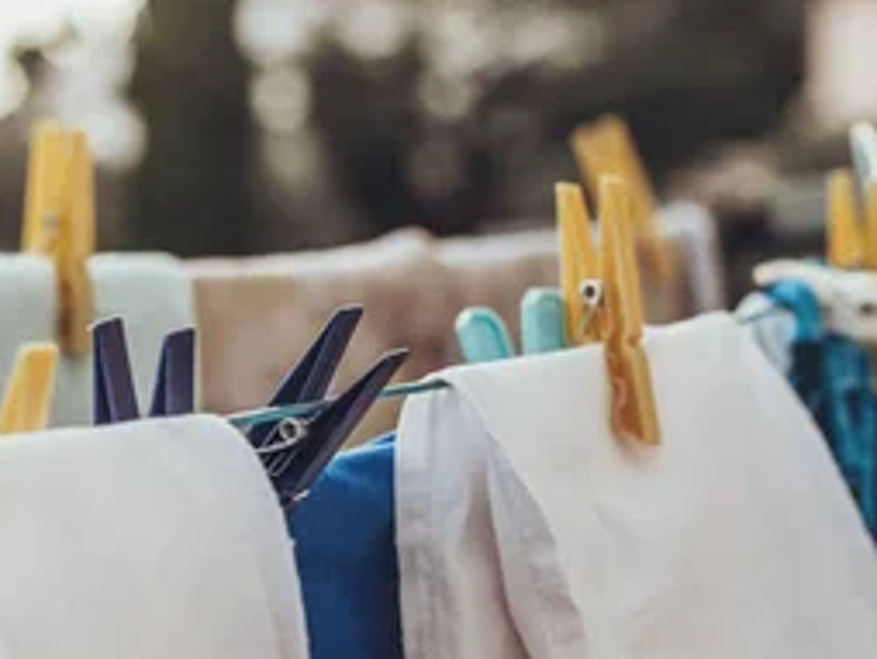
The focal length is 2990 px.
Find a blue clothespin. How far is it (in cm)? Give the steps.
Location: (326, 433)
Edge pixels: (274, 484), (405, 350)
Size in pixels = √((405 - 274)² + (484 - 350)²) = 187 px
Actual size ≈ 4.3 cm
Depth = focal length · actual size / size in pixels = 2990 · 4.3 / 187 = 68.8 cm
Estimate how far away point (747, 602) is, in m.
0.814
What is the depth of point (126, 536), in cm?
62.3
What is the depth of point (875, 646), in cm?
86.0
